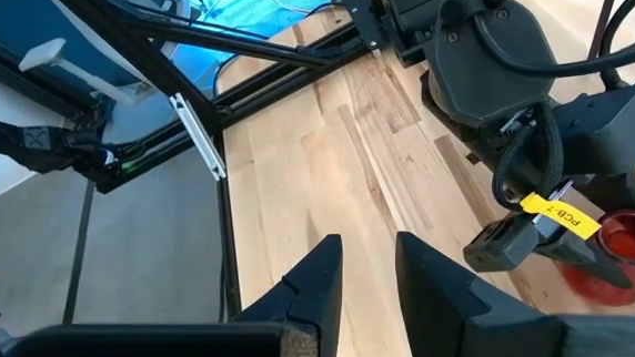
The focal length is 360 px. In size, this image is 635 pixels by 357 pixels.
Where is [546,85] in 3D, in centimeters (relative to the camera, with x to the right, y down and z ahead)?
(12.3, -5.0, 18.6)

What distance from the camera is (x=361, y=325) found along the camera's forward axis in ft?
1.306

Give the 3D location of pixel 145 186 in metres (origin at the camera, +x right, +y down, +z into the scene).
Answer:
(-0.970, 0.048, 2.072)

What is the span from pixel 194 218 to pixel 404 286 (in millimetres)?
1791

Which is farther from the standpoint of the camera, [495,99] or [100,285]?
[100,285]

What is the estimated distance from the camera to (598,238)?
0.249 meters

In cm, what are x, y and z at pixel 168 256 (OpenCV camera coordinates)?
(-70.6, 37.1, 172.0)

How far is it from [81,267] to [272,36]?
1.847 meters

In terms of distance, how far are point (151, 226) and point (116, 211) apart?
1.164 feet

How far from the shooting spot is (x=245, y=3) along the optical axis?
35.32 inches

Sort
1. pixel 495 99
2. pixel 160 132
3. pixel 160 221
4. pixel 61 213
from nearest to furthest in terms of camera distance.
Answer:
pixel 495 99
pixel 160 132
pixel 160 221
pixel 61 213

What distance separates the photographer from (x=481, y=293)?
66mm

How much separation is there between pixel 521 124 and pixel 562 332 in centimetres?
24.3

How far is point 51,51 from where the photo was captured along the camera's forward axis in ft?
4.872

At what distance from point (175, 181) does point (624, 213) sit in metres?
1.987

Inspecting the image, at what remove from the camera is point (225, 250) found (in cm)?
53.3

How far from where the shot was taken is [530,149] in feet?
0.785

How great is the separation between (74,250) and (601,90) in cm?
242.5

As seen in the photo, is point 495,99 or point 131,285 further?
point 131,285

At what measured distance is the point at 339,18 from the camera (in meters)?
0.691

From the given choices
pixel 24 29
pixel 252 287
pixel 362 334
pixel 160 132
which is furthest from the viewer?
pixel 24 29

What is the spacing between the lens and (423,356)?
0.078 meters

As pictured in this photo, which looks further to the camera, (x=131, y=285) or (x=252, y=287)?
(x=131, y=285)
